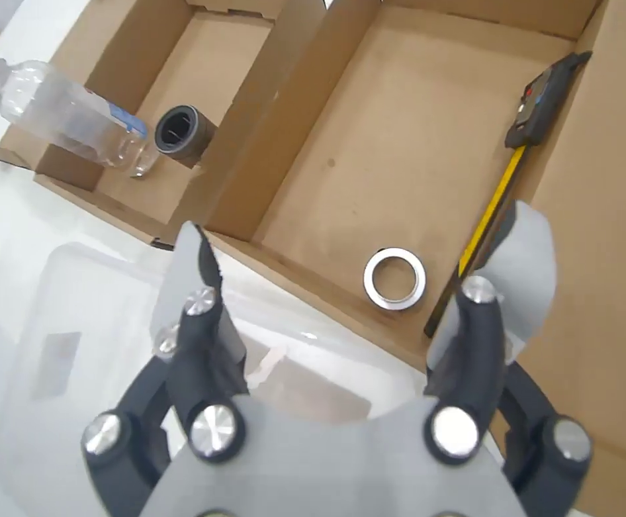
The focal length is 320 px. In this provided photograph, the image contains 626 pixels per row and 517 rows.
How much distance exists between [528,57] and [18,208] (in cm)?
66.6

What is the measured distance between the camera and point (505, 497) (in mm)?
52

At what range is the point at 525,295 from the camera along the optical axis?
7.9 centimetres

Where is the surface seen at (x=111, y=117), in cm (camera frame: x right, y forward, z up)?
(-20.3, 31.2, 14.1)

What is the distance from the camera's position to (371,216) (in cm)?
28.0

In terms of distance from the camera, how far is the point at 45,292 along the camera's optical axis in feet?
0.877

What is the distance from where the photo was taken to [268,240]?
31.1 cm

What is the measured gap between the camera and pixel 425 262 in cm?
25.8

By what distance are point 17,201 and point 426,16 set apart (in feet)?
1.972

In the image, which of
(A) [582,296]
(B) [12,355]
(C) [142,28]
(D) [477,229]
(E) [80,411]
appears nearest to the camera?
(A) [582,296]

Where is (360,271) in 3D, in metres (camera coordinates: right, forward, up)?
(0.042, 0.276, -0.011)

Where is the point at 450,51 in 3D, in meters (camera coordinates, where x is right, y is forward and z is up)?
(0.135, 0.275, 0.202)

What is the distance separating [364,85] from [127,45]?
0.303m

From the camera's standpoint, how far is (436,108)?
0.896ft

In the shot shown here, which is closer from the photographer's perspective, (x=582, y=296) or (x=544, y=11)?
(x=582, y=296)

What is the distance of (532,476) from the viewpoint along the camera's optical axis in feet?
0.220

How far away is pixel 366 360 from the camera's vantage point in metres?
0.265

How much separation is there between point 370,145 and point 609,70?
185mm

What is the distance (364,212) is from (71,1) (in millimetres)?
713

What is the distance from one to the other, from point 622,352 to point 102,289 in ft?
1.324

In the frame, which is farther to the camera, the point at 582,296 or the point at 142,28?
the point at 142,28

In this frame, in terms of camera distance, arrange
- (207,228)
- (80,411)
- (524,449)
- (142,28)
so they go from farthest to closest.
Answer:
(142,28), (80,411), (207,228), (524,449)

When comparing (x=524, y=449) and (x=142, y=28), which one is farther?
(x=142, y=28)
